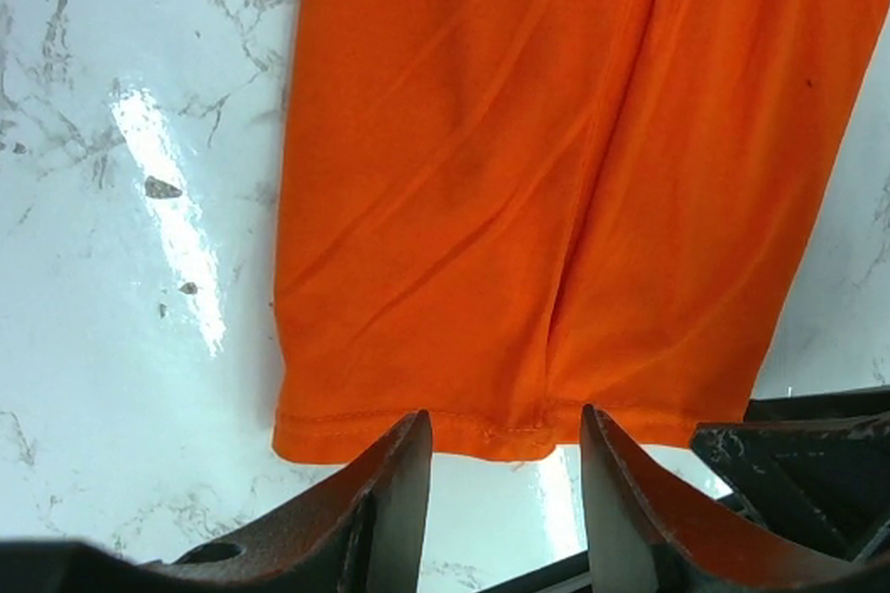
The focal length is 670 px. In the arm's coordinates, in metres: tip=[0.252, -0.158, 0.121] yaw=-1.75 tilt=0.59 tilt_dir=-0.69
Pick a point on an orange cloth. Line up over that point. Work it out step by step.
Orange cloth: pixel (561, 141)
Going straight down, the gripper lands at: (415, 291)
Error right in the image ≈ 0.056 m
Error up in the image ≈ 0.052 m
Image right, in the arm's axes = (cos(yaw), sin(yaw)) = (cos(-1.75), sin(-1.75)) = (-0.178, -0.984)
Image up, in the arm's axes = (-sin(yaw), cos(yaw)) = (0.984, -0.178)
Move = error right × image right + error up × image up = 0.056 × (-0.178, -0.984) + 0.052 × (0.984, -0.178) = (0.041, -0.064) m
Target = tip + move = (0.252, -0.158) + (0.041, -0.064) = (0.293, -0.222) m
Distance to move = √(0.041² + (-0.064)²) = 0.076 m
Lined up before the move (within 0.02 m)? 0.076 ≥ 0.02, so no
